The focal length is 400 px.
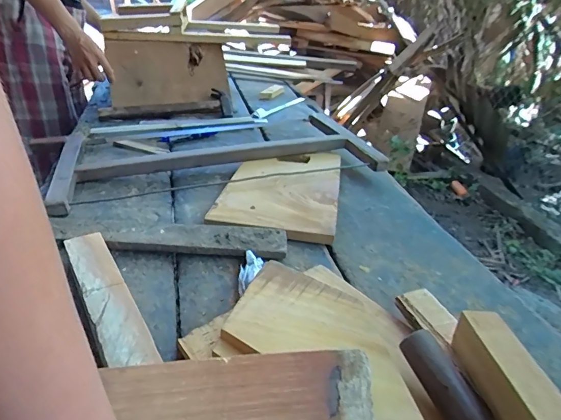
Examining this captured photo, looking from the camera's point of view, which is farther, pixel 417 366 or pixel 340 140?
pixel 340 140

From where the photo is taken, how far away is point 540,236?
6.382 feet

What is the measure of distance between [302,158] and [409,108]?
189.7 centimetres

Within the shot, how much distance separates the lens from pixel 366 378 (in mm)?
323

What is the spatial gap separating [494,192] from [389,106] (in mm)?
832

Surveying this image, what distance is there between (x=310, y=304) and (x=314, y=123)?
0.633m

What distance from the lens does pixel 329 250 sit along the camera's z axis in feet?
1.916

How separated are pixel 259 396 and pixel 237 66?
56.85 inches

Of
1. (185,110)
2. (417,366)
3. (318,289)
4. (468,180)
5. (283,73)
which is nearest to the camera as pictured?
(417,366)

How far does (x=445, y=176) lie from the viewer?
2.430 meters

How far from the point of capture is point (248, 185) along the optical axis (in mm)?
700

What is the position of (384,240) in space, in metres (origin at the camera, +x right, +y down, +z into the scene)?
(0.156, 0.046, 0.624)

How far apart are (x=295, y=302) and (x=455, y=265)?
272 millimetres

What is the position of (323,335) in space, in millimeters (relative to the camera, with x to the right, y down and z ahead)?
(40, 120, 389)

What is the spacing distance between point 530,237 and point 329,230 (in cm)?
175.7

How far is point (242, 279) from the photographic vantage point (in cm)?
50.0

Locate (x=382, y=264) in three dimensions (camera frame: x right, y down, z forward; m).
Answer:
(0.142, 0.075, 0.575)

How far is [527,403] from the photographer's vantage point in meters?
0.297

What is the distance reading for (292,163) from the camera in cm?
79.8

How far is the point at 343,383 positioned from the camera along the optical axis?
315 millimetres

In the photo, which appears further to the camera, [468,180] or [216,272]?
[468,180]

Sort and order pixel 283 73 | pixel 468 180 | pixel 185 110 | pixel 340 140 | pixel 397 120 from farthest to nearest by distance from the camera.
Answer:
pixel 397 120
pixel 468 180
pixel 283 73
pixel 185 110
pixel 340 140

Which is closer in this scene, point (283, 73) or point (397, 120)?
point (283, 73)
